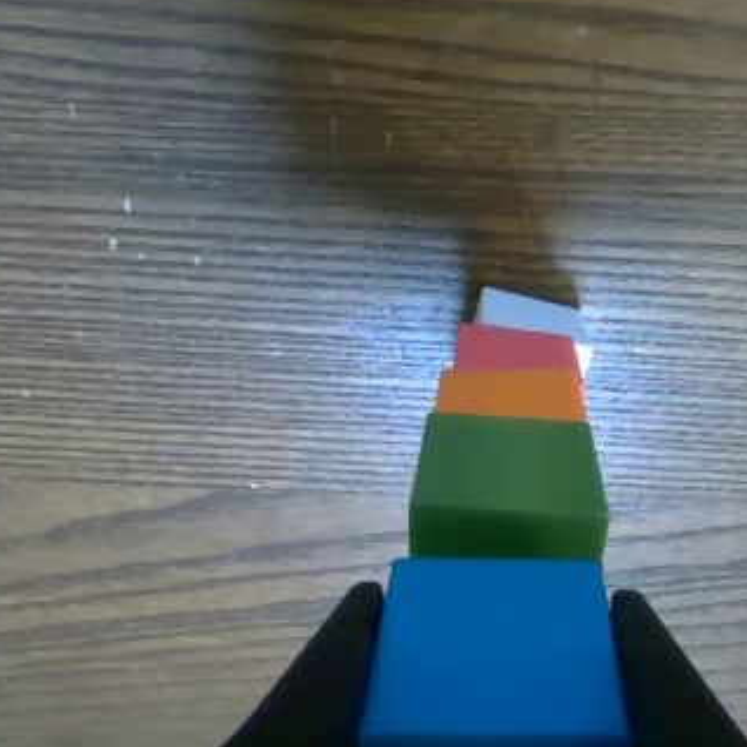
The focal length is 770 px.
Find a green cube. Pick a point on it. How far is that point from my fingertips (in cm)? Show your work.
Where the fingertips would meet: at (494, 632), depth ≈ 9.9 cm
Green cube: at (508, 489), depth ≈ 10.3 cm
Forward = object depth − fingertip depth = 10.3 − 9.9 = 0.4 cm
Right of the fingertips ≈ 0.2 cm
Down from the fingertips ≈ -1.8 cm
Straight-line distance = √(forward² + right² + down²) = √(0.4² + 0.2² + (-1.8)²) = 1.9 cm
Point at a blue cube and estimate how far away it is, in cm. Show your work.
Pixel: (492, 724)
Edge pixels: (369, 683), (618, 683)
Size in pixels = 618 − 369 = 249 px
Actual size ≈ 2.4 cm
Distance = focal length × actual size ÷ size in pixels = 770 × 2.4 ÷ 249 = 7.4 cm
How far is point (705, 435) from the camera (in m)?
0.210
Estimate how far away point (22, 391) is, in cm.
20.5
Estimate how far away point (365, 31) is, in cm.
16.9
